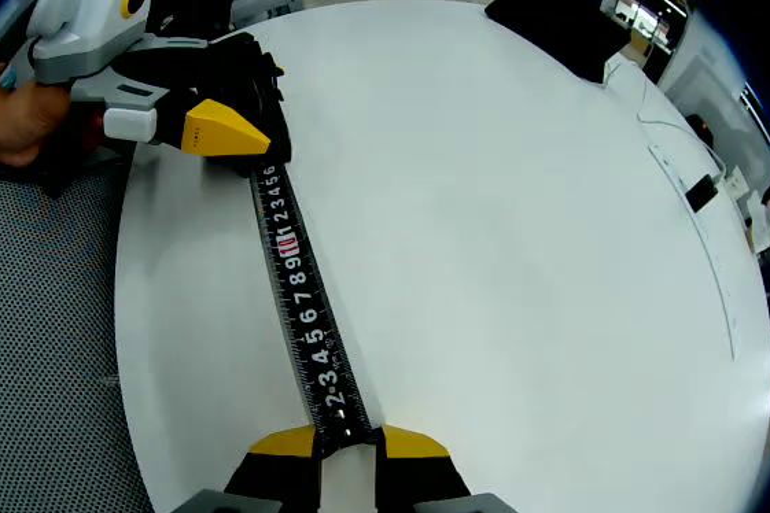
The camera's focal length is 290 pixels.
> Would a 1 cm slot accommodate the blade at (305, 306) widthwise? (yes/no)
no
